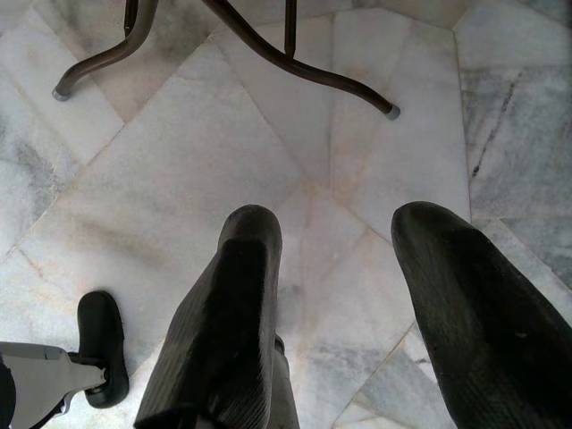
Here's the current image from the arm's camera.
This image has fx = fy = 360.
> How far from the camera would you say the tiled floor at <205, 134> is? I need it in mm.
664
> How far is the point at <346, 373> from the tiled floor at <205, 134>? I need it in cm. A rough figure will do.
50
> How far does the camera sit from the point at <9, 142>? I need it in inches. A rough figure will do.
26
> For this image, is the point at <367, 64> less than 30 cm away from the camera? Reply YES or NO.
NO
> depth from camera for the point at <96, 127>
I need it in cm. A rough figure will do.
66
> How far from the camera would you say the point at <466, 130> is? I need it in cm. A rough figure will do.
67
